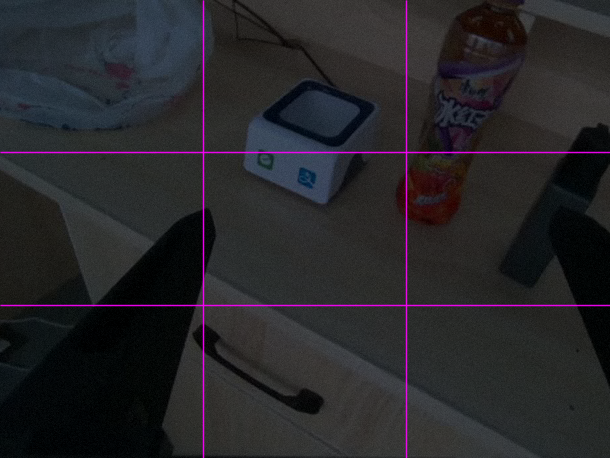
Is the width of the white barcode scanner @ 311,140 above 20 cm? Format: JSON {"result": false}
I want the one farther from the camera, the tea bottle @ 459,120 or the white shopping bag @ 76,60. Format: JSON {"result": "white shopping bag"}
